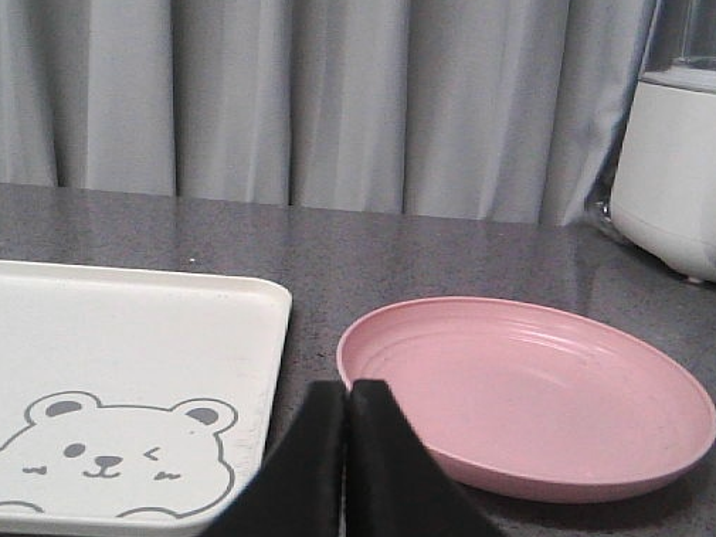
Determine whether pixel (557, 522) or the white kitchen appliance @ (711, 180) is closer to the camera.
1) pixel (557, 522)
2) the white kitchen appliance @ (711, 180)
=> 1
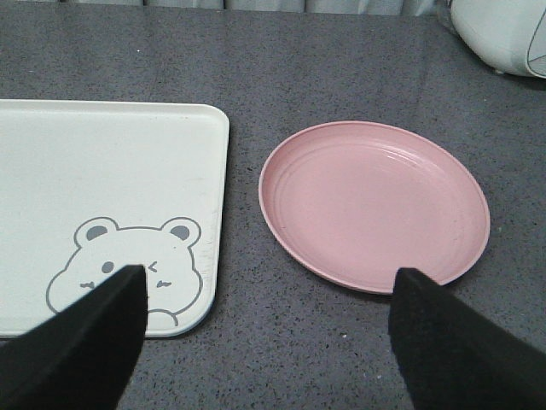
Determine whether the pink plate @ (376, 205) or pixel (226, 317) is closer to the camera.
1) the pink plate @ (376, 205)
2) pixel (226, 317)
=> 2
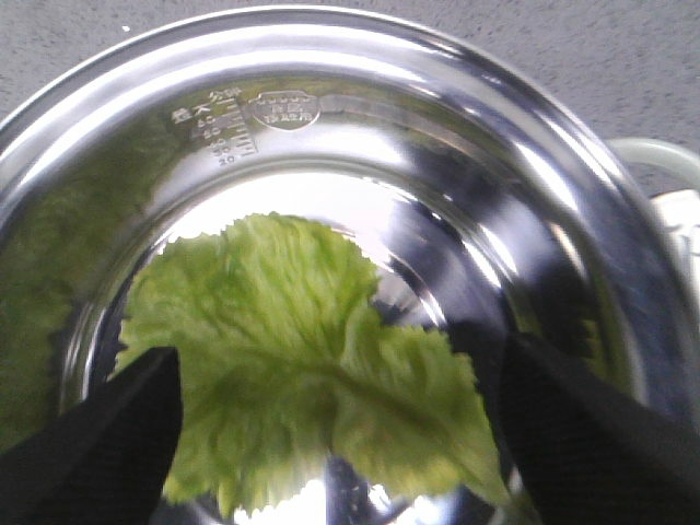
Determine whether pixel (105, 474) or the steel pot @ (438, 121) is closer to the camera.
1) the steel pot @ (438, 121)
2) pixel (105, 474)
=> 2
